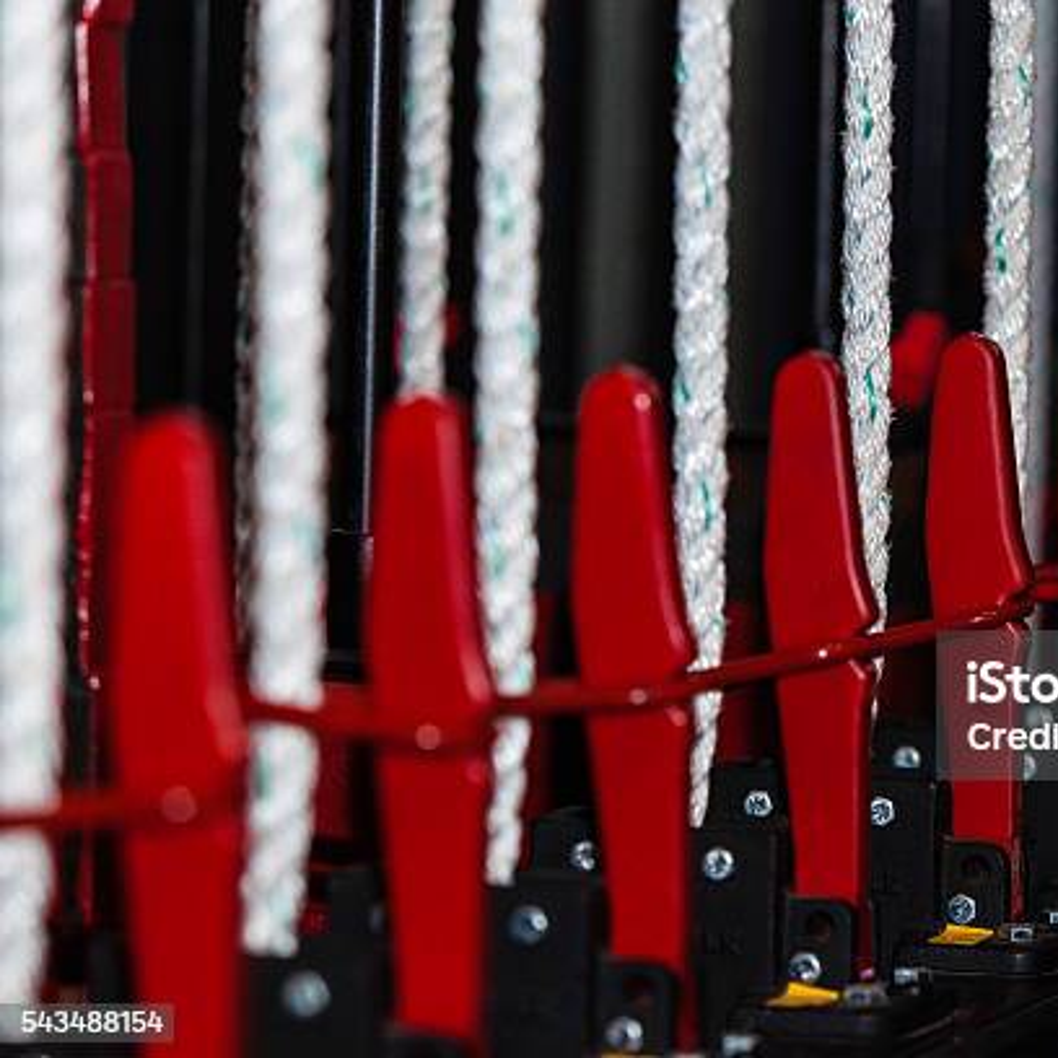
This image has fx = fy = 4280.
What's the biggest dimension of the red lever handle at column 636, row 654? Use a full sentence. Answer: At its longest, the red lever handle at column 636, row 654 measures roughly 0.7 ft.
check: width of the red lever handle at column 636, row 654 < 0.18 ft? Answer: Yes.
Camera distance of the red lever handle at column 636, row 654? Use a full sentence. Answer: In this image, the depth of the red lever handle at column 636, row 654 is roughly 4.4 ft.
